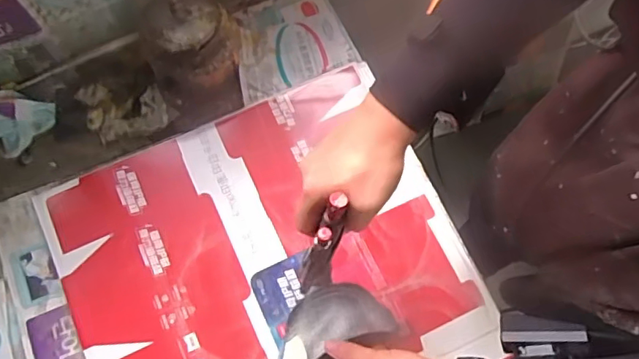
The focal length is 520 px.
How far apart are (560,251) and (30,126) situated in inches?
26.23

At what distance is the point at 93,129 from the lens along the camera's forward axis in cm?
70.1

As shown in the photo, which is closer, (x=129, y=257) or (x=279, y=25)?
(x=129, y=257)

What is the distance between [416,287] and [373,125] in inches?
11.32

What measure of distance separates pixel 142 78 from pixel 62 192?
7.48 inches

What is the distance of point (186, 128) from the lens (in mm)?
701

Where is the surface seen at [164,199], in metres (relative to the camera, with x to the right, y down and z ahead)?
(-0.203, 0.026, 0.682)

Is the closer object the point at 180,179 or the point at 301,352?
the point at 301,352

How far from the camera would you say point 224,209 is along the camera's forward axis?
674 millimetres

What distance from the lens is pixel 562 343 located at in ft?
1.385

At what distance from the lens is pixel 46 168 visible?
69.9 cm

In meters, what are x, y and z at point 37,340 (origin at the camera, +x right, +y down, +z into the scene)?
(-0.342, 0.196, 0.634)

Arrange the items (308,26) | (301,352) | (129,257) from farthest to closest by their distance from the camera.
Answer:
(308,26) → (129,257) → (301,352)

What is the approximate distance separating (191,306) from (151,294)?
0.180ft

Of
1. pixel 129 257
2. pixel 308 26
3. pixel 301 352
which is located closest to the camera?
pixel 301 352

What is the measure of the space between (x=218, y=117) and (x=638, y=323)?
1.771 feet

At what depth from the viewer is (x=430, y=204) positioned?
0.663 metres

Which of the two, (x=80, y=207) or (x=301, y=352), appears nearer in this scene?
(x=301, y=352)

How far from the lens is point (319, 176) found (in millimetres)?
437

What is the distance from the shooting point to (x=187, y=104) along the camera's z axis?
713 mm

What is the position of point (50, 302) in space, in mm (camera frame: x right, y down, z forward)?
(-336, 153, 649)

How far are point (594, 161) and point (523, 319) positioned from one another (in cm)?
14.8

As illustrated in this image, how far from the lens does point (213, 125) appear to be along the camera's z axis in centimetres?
70.7
